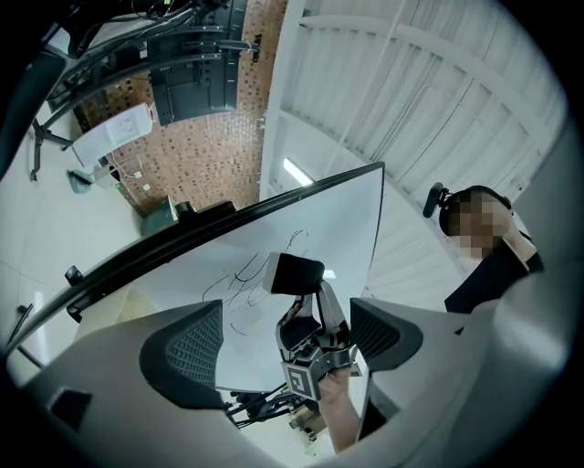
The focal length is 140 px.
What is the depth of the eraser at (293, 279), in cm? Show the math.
Actual span ≈ 5.1 cm
Edges: (290, 294), (298, 256)
Apparent span = √((298 − 290)² + (294 − 256)²) = 39 px
Depth = focal length × actual span / apparent span = 140 × 5.1 / 39 = 18.3 cm
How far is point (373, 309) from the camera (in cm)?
6.2
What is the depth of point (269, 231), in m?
0.224
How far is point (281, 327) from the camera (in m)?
0.200
